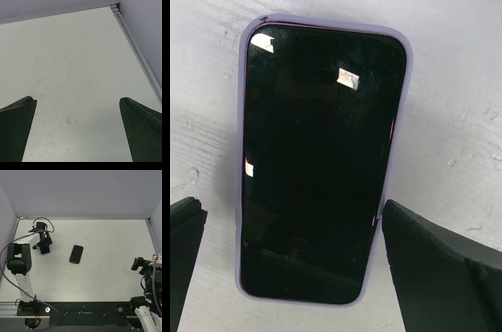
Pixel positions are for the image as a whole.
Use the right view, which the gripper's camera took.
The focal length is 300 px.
- Check whether the phone at (316, 159) lies right of the TCP.
- yes
- How far does the camera sit from the phone at (316, 159)? Round it.
- ~15 cm
